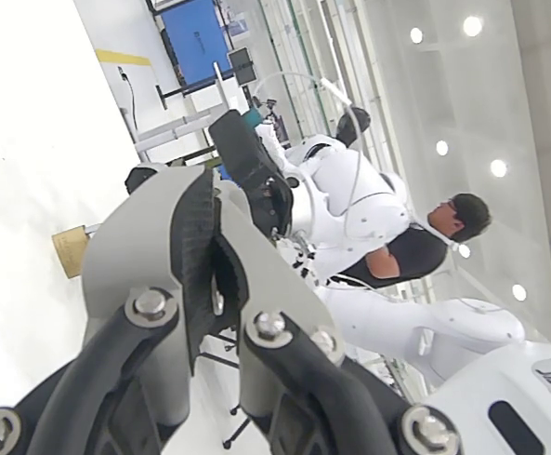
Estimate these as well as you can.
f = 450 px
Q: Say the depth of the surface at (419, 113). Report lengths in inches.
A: 224.5 inches
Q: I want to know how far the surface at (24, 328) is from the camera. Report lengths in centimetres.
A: 31.9 centimetres
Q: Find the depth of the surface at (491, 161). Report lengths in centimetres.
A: 491.6 centimetres
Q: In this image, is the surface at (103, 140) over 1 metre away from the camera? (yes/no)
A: no
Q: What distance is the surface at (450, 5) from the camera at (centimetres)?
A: 460.6 centimetres
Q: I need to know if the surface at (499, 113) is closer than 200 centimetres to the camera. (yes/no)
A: no
